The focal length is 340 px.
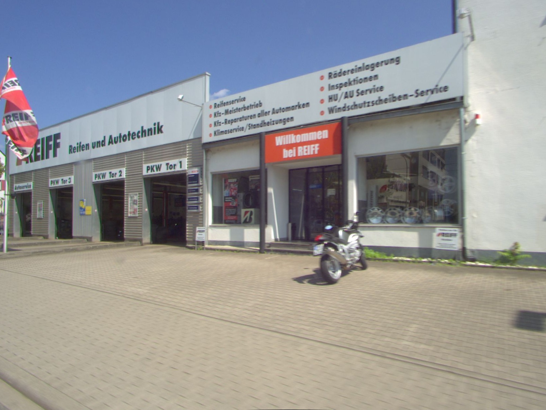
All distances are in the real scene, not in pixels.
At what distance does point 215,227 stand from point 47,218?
14.3 m

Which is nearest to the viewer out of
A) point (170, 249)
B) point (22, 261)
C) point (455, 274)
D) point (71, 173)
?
point (455, 274)

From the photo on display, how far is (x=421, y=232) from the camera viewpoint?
28.5 feet

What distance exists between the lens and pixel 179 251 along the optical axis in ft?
39.1

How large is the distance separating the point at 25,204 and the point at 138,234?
50.1 feet

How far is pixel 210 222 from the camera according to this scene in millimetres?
13342

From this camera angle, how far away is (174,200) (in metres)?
28.8

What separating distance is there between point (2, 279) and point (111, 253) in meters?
4.40

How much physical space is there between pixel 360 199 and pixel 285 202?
9.97ft

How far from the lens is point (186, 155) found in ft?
46.5

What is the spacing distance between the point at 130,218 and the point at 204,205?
17.6 ft

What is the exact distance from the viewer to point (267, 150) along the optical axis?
1125cm

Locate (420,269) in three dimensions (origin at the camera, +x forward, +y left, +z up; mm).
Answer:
(7441, -3357, -1411)

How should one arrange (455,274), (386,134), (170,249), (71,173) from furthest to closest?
(71,173)
(170,249)
(386,134)
(455,274)

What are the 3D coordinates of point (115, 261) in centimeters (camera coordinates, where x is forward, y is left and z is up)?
(1016, 467, -161)

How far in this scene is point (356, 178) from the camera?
988cm

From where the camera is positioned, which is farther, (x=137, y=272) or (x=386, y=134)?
(x=386, y=134)

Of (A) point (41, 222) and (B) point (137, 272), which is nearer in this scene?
(B) point (137, 272)

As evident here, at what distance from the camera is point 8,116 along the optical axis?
464 inches

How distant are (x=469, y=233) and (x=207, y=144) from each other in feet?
30.7

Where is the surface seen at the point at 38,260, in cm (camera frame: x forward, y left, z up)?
(1048, 710, -163)

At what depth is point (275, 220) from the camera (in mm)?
11663

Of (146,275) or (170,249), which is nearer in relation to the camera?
(146,275)
